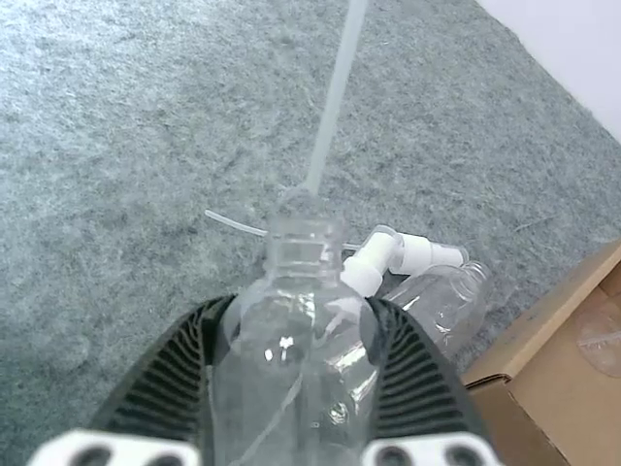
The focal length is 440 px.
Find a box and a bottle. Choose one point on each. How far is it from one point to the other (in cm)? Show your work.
Box: at (550, 410), depth: about 24.5 cm
Bottle: at (444, 298), depth: about 25.7 cm
Difference in the image plane: about 8.2 cm
Depth difference = 25.7 - 24.5 = 1.2 cm
Distance = sqrt(difference in the image plane^2 + depth difference^2) = sqrt(8.2^2 + 1.2^2) = 8.3 cm
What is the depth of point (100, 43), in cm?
27.9
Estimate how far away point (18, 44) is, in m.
0.26
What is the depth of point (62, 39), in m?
0.27
